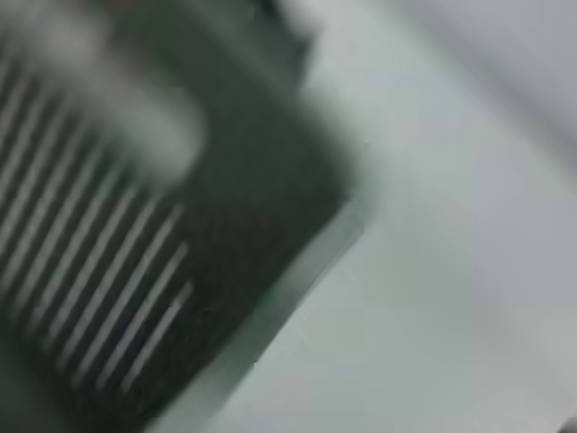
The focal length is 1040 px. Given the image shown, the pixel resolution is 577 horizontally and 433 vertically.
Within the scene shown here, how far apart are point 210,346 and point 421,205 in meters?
0.364

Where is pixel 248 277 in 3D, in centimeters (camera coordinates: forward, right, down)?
(36.8, -1.4, 2.1)

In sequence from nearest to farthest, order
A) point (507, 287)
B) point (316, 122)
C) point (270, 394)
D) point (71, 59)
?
point (316, 122) < point (71, 59) < point (270, 394) < point (507, 287)

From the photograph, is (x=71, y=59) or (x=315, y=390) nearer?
(x=71, y=59)

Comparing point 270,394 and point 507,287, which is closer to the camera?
point 270,394

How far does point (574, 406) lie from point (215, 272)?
352mm

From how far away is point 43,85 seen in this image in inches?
15.80

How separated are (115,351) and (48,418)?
53 millimetres

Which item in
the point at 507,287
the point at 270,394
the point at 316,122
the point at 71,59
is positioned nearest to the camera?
the point at 316,122

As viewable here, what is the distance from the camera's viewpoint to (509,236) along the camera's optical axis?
0.754 m

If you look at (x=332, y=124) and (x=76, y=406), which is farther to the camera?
(x=76, y=406)

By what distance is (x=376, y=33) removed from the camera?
875 millimetres

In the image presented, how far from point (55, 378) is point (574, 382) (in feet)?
1.193

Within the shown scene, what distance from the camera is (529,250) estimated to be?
75.5 cm

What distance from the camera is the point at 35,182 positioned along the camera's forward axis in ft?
1.369

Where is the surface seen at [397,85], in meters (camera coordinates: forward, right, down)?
(0.831, 0.085, -0.102)

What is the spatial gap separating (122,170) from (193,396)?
13.4 centimetres

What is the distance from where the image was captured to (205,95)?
36.6 cm

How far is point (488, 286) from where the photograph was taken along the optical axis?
2.288 ft

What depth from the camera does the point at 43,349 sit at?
441mm

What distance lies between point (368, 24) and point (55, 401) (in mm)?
522

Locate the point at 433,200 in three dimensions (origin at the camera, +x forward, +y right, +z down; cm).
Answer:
(73.9, 10.1, -1.1)

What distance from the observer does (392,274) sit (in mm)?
652
